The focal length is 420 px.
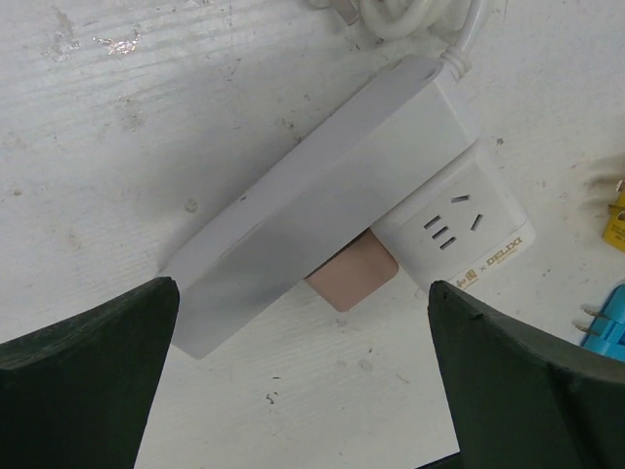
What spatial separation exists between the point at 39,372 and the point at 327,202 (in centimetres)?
10.8

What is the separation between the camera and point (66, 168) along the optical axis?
0.193 m

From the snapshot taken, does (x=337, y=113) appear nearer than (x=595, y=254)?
Yes

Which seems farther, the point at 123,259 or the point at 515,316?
the point at 515,316

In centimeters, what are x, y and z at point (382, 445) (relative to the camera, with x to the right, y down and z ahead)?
(4.9, 14.8, 29.4)

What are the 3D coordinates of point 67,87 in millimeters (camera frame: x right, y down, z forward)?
(-105, -63, 182)

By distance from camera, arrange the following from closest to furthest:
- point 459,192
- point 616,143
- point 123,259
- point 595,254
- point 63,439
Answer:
point 63,439 < point 459,192 < point 123,259 < point 616,143 < point 595,254

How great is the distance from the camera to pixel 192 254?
189 millimetres

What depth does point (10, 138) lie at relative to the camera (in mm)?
184

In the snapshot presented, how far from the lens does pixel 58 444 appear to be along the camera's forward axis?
0.273 feet

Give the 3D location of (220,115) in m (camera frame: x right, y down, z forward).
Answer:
(-0.043, -0.055, 0.197)

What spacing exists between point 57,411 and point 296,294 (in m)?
0.161

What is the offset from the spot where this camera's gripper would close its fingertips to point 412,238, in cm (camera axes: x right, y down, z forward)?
(4.5, -1.7, 2.5)

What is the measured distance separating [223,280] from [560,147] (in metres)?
0.199

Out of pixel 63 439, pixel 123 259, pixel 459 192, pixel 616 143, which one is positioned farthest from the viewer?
pixel 616 143

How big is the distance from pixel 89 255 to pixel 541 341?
199mm

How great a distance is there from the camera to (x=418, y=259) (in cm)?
17.9

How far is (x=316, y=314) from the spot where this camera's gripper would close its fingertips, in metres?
0.100

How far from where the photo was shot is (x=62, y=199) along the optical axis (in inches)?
7.76

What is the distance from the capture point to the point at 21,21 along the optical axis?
17.1 cm

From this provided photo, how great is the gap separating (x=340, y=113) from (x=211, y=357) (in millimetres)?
153

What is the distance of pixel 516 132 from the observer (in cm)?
22.8

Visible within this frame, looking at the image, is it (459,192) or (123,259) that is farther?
(123,259)

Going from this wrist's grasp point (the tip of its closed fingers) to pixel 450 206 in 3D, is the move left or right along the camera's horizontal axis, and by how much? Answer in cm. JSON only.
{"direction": "right", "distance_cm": 6.0}

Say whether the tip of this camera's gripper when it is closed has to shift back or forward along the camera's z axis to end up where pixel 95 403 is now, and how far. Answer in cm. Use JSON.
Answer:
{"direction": "back", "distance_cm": 5.3}

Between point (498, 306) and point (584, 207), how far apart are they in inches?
3.11

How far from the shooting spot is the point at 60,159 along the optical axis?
0.191 m
